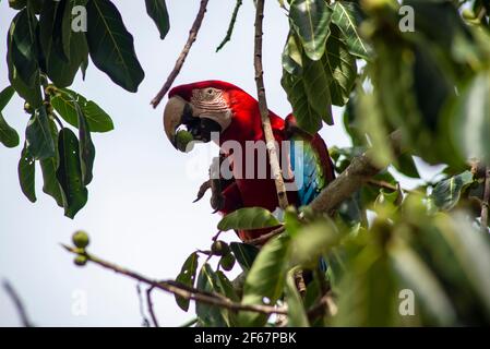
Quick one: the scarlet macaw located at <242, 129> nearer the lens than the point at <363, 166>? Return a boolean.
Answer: false
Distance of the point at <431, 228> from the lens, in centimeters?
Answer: approx. 82.6 centimeters
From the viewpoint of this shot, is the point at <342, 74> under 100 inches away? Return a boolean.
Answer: true
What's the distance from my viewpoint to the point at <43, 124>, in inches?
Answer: approx. 50.6 inches
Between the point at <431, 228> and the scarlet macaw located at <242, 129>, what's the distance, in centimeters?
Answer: approx. 85.9 centimeters
